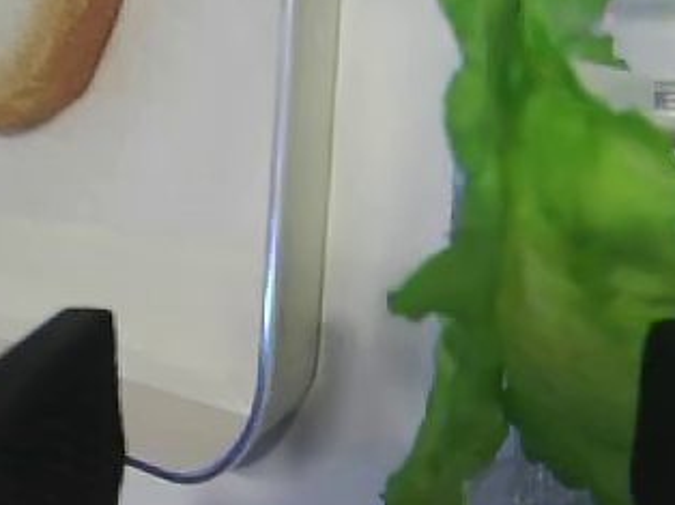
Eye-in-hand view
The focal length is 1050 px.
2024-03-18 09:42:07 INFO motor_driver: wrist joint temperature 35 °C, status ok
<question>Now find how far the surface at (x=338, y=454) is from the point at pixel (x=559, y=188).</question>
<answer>15.2 centimetres</answer>
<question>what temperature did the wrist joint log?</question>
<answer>35 °C</answer>
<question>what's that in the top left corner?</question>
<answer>a piece of bread or bun</answer>
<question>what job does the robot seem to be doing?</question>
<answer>making a sandwich or burger</answer>
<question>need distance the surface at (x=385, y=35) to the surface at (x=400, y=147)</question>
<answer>2.6 centimetres</answer>
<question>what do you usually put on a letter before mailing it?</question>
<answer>a stamp</answer>
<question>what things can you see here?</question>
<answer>there's a white tray with a metallic-looking rim, part of a piece of bread, some green lettuce and two black gripper fingers.</answer>
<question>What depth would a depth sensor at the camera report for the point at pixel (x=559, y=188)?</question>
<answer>11.5 centimetres</answer>
